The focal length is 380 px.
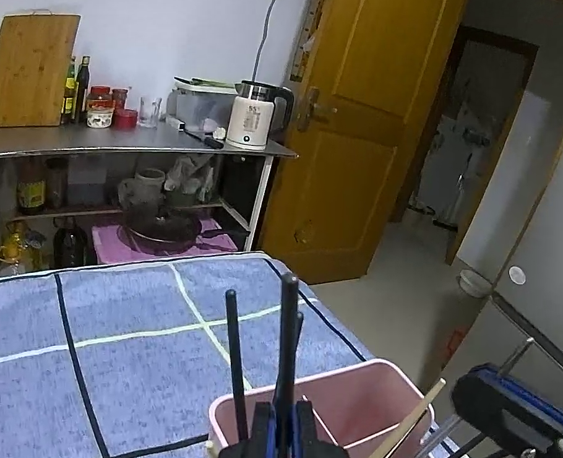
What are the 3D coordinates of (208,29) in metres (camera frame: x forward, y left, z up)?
(1.460, 0.302, 0.874)

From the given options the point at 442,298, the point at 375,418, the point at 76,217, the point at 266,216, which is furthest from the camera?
the point at 442,298

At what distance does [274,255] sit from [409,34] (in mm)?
1246

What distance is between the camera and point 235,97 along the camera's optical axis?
1295 millimetres

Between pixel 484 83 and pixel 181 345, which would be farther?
pixel 484 83

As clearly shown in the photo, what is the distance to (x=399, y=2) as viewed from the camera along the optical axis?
1.429 m

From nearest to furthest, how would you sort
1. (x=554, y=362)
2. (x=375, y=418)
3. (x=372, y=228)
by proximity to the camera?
(x=375, y=418) → (x=554, y=362) → (x=372, y=228)

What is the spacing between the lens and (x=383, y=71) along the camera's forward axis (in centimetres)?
158.0

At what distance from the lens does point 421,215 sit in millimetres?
3631

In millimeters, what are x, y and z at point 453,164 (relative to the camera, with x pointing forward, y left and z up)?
(3684, -1767, 740)

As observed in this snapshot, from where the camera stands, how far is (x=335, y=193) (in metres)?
1.794

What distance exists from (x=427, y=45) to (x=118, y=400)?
1921 millimetres

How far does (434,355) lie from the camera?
1.727 m

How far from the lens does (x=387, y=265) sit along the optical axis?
100.29 inches

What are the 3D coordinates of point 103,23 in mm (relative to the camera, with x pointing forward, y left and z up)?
(1216, 669, 844)

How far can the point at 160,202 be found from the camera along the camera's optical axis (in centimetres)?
149.4

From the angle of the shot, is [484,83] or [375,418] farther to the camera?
[484,83]

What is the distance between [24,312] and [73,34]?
1.209 meters

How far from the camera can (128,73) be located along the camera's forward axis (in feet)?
4.493

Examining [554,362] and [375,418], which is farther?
[554,362]

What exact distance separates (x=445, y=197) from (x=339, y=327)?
374.5 centimetres

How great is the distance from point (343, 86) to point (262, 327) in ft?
4.256

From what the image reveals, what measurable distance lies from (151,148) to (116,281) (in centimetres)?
74.7
